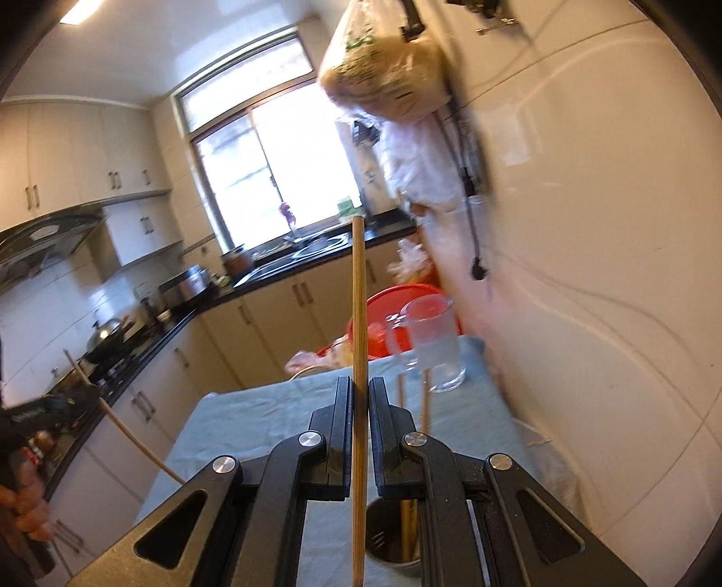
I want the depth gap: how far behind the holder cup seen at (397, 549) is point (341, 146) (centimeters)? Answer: 148 centimetres
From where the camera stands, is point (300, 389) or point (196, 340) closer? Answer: Point (300, 389)
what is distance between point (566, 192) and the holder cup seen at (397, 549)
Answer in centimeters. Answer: 44 centimetres
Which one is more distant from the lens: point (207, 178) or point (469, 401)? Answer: Point (207, 178)
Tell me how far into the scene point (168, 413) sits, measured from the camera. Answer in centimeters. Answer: 109 centimetres
